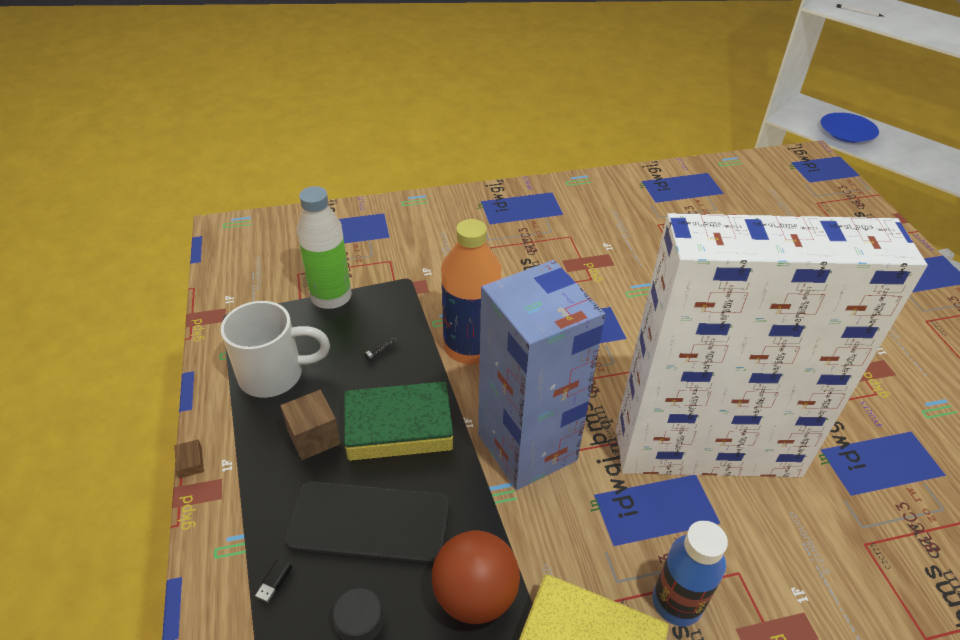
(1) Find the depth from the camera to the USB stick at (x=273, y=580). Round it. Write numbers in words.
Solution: sixty-four centimetres
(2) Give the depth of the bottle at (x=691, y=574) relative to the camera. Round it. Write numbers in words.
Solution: fifty-seven centimetres
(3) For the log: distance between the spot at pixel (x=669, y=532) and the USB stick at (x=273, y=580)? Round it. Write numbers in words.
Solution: thirty-six centimetres
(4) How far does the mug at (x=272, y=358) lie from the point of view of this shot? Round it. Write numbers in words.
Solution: seventy-six centimetres
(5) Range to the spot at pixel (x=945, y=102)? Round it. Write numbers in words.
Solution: two hundred seventy-five centimetres
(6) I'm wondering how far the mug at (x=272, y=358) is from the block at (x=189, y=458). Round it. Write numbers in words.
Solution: thirteen centimetres
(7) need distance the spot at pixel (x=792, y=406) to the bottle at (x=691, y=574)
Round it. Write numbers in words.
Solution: nineteen centimetres
